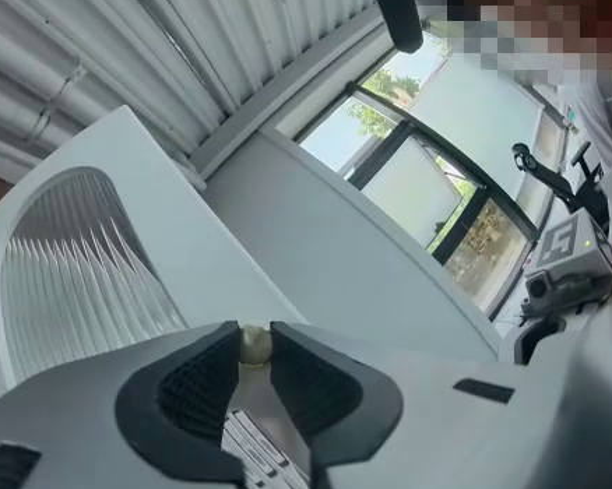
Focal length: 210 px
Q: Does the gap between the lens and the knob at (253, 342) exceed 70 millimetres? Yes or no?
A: yes
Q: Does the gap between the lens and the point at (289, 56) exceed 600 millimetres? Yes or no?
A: yes
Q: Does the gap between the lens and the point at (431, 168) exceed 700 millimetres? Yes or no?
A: yes
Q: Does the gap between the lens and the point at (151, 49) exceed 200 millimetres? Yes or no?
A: yes
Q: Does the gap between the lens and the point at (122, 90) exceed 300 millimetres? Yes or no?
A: yes
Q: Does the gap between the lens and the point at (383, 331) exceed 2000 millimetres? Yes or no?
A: no
